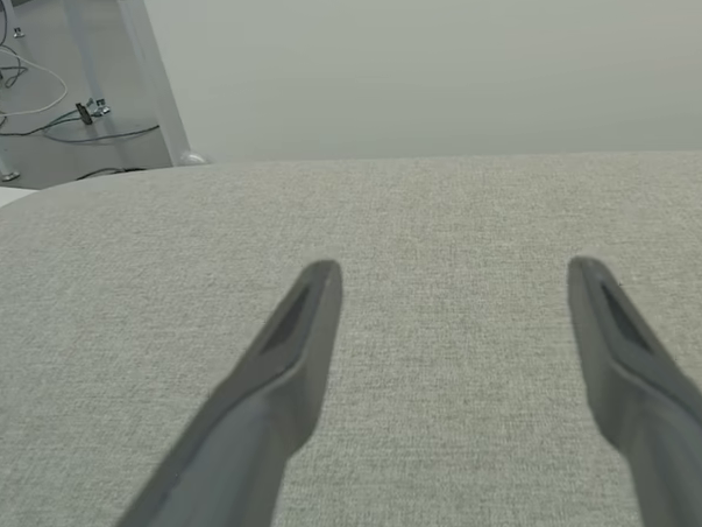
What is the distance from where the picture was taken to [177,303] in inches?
11.23

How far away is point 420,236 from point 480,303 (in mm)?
64

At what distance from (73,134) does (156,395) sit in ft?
4.64

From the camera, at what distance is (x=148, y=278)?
1.010 feet

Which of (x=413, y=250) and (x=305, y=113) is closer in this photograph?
(x=413, y=250)

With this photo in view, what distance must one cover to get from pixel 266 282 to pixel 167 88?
18.14 inches

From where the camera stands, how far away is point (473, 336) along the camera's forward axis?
0.773 feet

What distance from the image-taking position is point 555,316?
9.33 inches

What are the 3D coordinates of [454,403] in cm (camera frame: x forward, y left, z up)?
(21.1, -3.9, -5.2)

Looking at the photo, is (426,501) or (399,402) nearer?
(426,501)

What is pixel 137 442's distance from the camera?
0.735ft

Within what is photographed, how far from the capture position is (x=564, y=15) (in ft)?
1.70

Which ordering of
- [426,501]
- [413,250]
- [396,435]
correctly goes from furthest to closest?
[413,250] > [396,435] > [426,501]

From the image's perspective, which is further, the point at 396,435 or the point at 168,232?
the point at 168,232

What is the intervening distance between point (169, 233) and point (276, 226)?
6.3 centimetres

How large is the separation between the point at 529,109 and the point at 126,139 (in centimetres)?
110.4

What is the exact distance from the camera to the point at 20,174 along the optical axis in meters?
1.30

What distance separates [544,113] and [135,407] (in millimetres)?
504

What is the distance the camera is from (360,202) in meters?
0.34

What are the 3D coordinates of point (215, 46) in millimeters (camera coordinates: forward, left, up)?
(616, 142, 232)

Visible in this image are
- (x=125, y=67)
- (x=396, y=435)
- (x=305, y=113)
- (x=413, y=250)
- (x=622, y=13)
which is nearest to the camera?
(x=396, y=435)

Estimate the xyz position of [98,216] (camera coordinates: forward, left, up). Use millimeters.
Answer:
(381, 158, 31)

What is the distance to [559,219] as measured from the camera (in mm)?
295
